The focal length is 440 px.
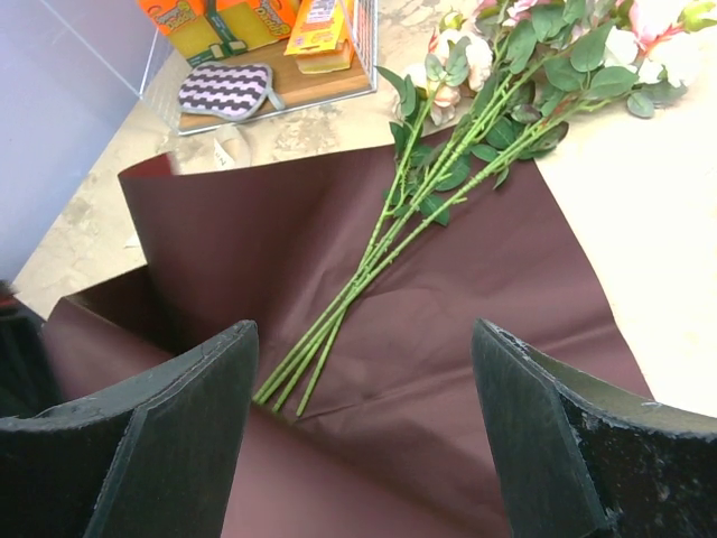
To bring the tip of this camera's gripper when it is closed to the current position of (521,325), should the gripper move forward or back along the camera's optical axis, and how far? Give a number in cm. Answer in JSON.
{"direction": "forward", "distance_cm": 24.9}

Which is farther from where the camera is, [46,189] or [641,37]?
[46,189]

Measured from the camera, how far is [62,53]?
0.611 m

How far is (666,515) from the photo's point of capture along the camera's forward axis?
0.188ft

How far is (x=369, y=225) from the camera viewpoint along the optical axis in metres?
0.487

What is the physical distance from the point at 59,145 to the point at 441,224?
0.584 metres

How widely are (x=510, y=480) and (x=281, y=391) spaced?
368 millimetres

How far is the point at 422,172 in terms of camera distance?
47.5cm

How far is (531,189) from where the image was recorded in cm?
44.3

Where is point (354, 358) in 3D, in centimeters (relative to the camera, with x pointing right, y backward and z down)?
(-1.3, -43.8, 8.1)

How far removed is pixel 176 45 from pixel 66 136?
21.4 cm

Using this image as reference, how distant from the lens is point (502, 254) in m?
0.428

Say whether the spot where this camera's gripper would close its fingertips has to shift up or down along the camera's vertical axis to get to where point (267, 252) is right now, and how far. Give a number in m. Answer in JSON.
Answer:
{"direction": "up", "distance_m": 0.041}

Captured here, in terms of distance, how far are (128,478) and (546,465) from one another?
0.250ft

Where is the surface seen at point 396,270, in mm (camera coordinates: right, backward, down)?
(30, -457, -5)

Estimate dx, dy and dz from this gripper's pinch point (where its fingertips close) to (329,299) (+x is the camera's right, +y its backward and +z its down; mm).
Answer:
(-38, -320, 8)

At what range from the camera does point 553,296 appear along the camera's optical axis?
399 mm

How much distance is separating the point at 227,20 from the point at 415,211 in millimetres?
384

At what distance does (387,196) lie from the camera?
0.489 m

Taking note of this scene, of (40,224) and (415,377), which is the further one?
(40,224)

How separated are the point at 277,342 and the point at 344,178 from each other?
194 mm

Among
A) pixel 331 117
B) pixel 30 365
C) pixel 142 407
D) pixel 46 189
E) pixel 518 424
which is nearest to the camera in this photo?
pixel 142 407

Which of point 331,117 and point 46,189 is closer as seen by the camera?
point 331,117

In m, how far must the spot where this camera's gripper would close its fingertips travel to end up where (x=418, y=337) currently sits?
0.282

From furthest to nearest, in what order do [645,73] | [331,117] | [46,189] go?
[46,189], [331,117], [645,73]

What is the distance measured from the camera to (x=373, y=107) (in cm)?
54.8

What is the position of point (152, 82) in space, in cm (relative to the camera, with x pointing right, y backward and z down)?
(-34.9, -71.0, -31.5)
